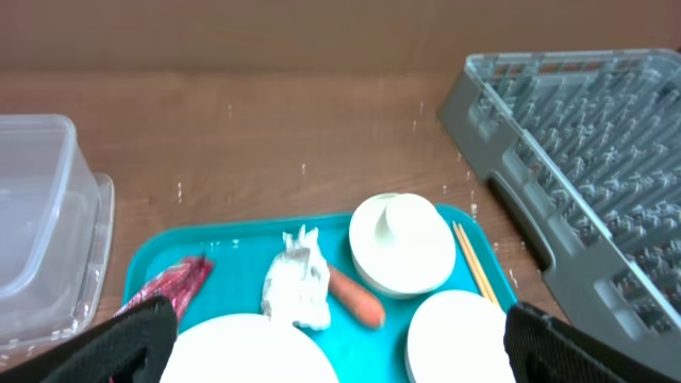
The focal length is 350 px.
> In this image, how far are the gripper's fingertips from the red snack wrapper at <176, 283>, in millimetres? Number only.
293
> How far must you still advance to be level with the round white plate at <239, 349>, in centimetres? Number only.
15.1
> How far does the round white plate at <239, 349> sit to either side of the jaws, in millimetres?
left 94
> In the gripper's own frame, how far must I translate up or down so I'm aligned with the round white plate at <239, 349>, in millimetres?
down 199
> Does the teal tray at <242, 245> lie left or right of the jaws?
left
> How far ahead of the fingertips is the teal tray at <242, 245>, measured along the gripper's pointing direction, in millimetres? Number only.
258
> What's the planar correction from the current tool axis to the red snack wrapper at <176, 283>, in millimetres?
left 160, then down 155
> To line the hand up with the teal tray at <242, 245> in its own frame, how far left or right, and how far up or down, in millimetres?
left 114, then down 156
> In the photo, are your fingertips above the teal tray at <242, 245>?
no
